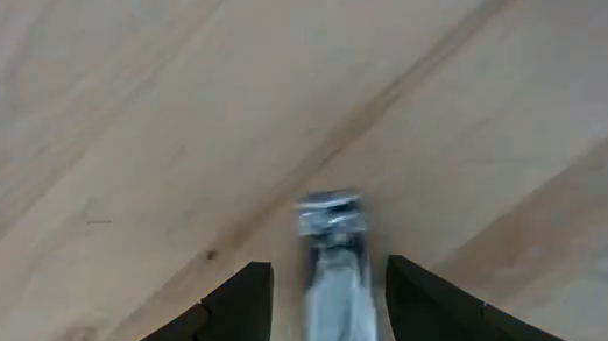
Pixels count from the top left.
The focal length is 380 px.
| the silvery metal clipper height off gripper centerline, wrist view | 0.8 centimeters down |
